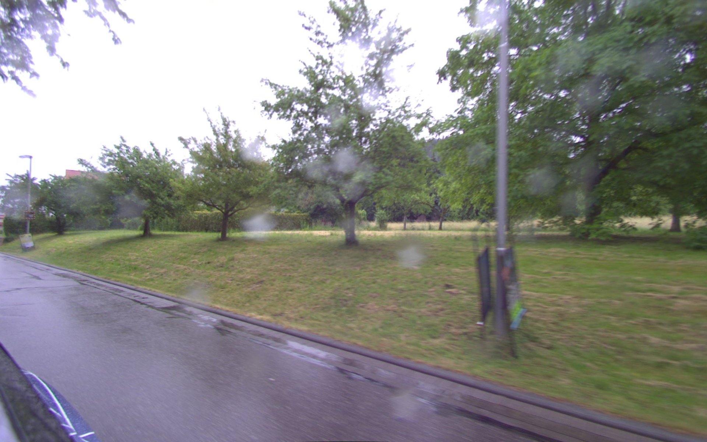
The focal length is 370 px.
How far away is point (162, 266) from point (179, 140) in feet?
22.5

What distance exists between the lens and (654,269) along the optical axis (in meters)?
6.23

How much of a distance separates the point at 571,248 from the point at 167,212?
2119 cm

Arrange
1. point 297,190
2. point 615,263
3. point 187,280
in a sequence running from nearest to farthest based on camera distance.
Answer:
point 615,263
point 187,280
point 297,190

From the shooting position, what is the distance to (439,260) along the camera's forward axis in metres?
8.23

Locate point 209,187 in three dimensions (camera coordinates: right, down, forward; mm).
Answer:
(-5412, -1214, 14378)

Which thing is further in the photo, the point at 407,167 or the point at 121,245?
the point at 121,245

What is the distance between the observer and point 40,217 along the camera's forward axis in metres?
30.0

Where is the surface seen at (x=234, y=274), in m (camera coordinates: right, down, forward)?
(-2.99, 1.41, 9.65)

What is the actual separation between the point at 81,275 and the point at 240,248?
5389 mm

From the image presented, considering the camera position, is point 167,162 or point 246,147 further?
point 167,162

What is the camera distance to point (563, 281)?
6058mm

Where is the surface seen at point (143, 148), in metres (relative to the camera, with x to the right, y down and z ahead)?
(-11.37, -3.82, 20.41)

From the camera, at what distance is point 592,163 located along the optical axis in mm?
12061

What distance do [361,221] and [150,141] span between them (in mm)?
18321

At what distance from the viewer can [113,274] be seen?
12.6 metres

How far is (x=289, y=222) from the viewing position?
2834 centimetres

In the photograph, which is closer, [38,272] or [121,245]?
[38,272]

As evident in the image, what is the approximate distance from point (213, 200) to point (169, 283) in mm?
4965

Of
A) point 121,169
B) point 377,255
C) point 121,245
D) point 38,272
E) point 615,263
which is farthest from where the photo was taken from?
point 121,169

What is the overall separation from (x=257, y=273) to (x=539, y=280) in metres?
6.37

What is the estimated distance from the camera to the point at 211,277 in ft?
33.0

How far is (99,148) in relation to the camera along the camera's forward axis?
19343 millimetres
